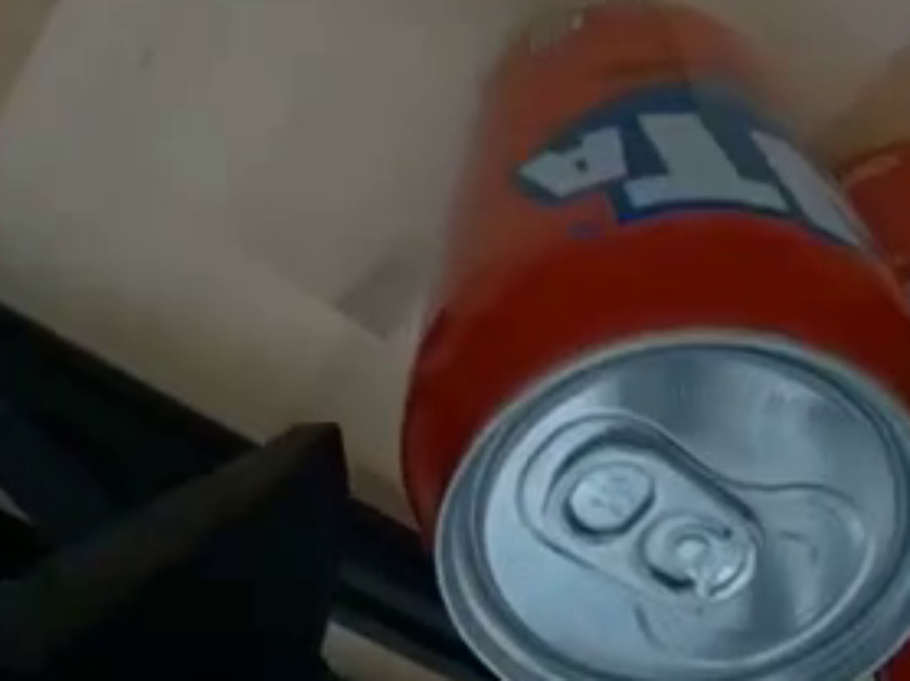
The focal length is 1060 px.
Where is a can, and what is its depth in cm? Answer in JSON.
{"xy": [679, 394], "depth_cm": 10.7}
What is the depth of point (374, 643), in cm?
26.8
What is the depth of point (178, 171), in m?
0.224
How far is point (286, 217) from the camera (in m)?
0.230
